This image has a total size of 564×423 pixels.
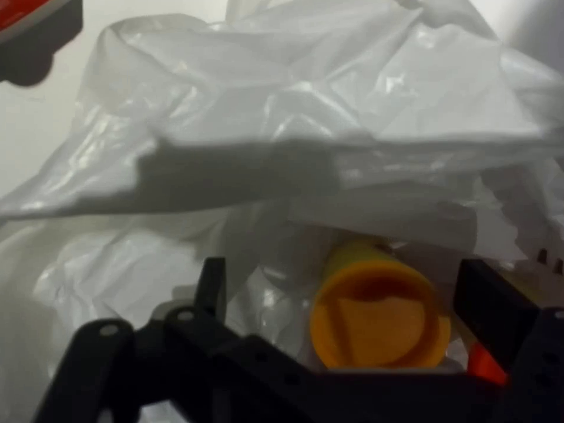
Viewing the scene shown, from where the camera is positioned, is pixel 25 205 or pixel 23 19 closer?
pixel 25 205

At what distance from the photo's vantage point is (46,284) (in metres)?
0.169

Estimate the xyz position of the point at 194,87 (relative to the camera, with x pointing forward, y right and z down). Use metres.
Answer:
(0.117, -0.024, -0.034)

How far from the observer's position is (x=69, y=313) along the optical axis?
175mm

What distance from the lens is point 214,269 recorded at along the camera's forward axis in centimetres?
14.1

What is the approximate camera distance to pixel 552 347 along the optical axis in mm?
97

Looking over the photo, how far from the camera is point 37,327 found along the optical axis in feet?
0.549

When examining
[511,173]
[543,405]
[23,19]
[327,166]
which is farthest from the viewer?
[23,19]

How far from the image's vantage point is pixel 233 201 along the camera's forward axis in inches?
4.51

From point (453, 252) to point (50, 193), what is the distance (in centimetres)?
16.3

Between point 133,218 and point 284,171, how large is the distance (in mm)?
82

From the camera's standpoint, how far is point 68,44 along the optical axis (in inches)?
7.96

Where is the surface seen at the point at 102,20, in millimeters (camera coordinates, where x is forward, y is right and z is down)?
(197, -84, -89)

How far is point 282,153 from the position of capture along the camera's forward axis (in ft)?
0.365

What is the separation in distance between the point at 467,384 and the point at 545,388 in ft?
0.048

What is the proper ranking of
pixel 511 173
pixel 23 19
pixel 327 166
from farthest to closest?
1. pixel 23 19
2. pixel 511 173
3. pixel 327 166

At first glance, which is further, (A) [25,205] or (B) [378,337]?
(B) [378,337]

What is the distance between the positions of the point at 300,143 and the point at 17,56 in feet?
0.573

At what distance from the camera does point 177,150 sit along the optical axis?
114mm

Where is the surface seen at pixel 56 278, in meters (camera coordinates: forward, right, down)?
(0.170, -0.091, 0.027)

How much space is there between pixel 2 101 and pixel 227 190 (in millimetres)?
170

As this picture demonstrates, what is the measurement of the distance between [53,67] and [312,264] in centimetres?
15.8

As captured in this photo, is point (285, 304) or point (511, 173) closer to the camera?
point (511, 173)
